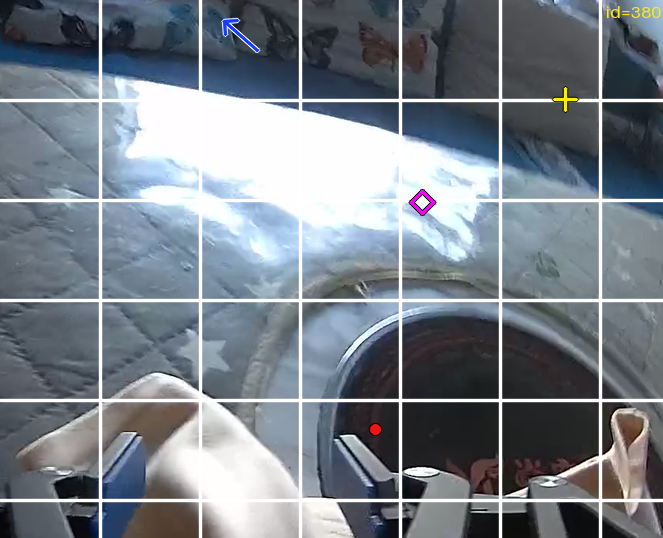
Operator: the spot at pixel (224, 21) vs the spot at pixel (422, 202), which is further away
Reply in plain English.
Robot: Of the spot at pixel (224, 21) and the spot at pixel (422, 202), the one with the larger depth is the spot at pixel (224, 21).
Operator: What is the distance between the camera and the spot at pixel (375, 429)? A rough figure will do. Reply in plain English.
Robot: Relative to the camera, the spot at pixel (375, 429) sits at a depth of 1 ft.
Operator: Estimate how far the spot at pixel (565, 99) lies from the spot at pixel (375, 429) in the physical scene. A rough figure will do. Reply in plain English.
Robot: The spot at pixel (375, 429) and the spot at pixel (565, 99) sit about 6 ft from each other.
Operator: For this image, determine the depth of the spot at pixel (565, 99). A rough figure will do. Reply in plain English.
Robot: Judging by eye, the spot at pixel (565, 99) is 6 ft from the camera.
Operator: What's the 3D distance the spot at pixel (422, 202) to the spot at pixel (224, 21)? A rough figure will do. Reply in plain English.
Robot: The actual distance between the spot at pixel (422, 202) and the spot at pixel (224, 21) is close to 4 ft.
